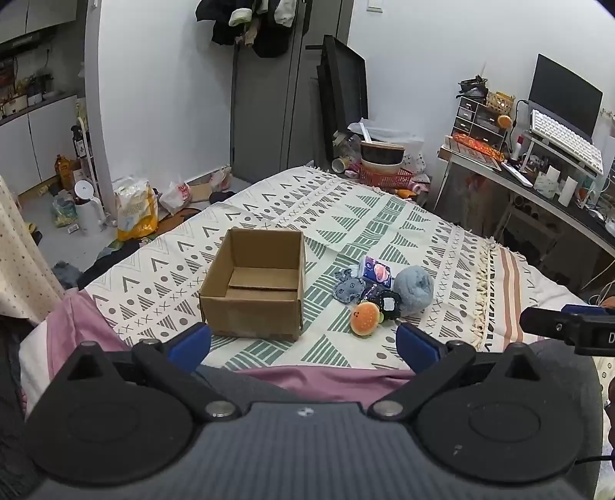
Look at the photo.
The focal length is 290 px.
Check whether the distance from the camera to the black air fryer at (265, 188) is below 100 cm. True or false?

This photo doesn't show any black air fryer.

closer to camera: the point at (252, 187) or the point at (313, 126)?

The point at (252, 187).

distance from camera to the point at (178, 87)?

127.6 cm.

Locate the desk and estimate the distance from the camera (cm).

(522, 187), 65.5 cm

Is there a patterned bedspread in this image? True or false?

True.

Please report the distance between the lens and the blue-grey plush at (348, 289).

53.2 cm.

